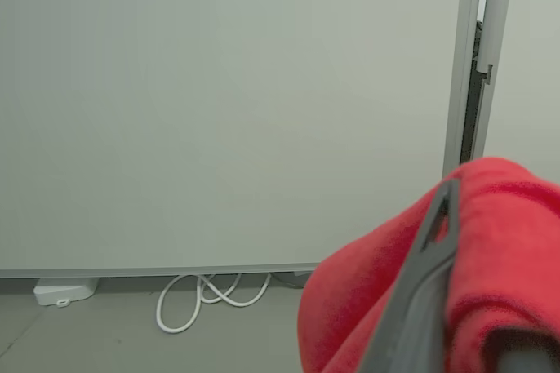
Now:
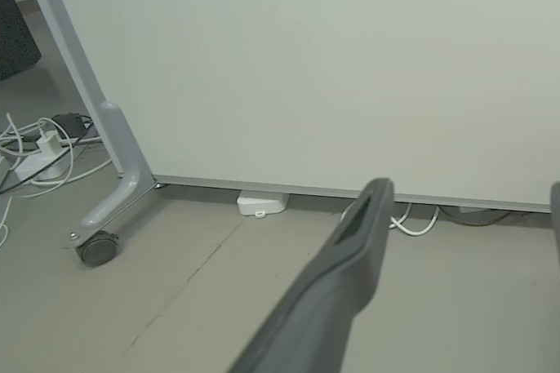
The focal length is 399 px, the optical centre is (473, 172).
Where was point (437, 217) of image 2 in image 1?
[267, 285]
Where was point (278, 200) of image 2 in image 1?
[85, 285]
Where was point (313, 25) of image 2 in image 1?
[109, 110]
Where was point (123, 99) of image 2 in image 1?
out of view
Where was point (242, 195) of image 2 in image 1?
[41, 284]
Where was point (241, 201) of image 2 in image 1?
[39, 290]
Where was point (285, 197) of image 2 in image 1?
[93, 282]
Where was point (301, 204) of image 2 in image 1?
[113, 287]
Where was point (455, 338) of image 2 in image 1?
out of view
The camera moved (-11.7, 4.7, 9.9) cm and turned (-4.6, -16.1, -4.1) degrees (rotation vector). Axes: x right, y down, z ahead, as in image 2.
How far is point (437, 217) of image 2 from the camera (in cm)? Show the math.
In image 1: (267, 285)
Lens distortion: small
Corrected for the turn = (267, 285) rotated by (4.6, 16.1, 4.1) degrees = (391, 232)
Shift in x = 391 - 437 = -46 px
Pixels from centre = 391 - 473 = -82 px
Depth = (focal length * move right - pixels from centre * move ahead) / shift = (399 * (-11.7) - (-82) * 9.9) / (-46) = (-4668.3 - (-811.8)) / (-46) = -3856.5 / (-46) = 83.8 cm
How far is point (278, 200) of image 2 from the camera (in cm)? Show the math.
In image 1: (85, 285)
Lens distortion: too large to triangulate
Estimated depth ~ 84.7 cm
